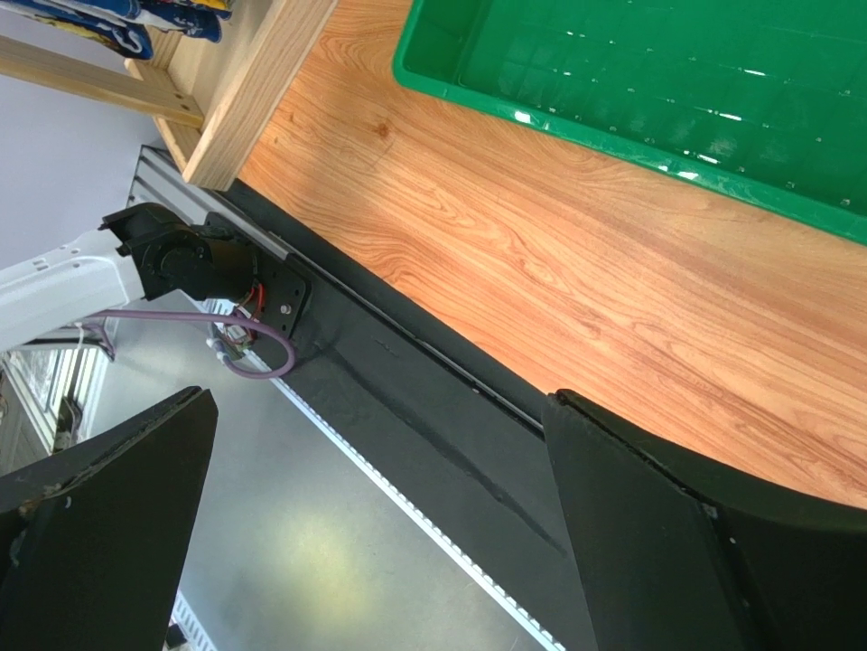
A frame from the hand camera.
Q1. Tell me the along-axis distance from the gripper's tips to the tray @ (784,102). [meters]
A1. 0.223 m along the approach axis.

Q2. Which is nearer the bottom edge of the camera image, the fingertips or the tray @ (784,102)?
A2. The fingertips are nearer the bottom of the camera image than the tray @ (784,102).

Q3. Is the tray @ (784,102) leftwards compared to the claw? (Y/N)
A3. N

